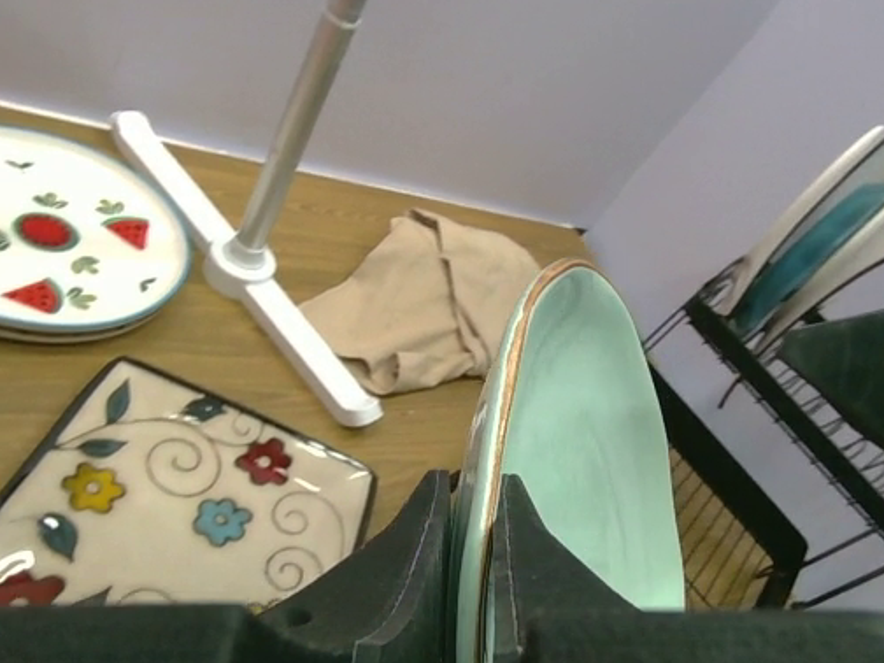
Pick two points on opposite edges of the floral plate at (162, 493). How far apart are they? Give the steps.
Actual size ≈ 23.4 cm
Edge pixels: (11, 481), (374, 487)
Apparent size = √((374 - 11)² + (487 - 481)²) = 363 px
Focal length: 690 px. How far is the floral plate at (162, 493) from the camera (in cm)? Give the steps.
Distance from the camera = focal length × actual size / apparent size = 690 × 23.4 / 363 = 44.5 cm
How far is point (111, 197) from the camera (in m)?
0.565
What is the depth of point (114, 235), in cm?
54.6
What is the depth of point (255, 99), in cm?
68.1
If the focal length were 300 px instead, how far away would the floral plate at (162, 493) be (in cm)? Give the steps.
Distance from the camera = focal length × actual size / apparent size = 300 × 23.4 / 363 = 19.3 cm
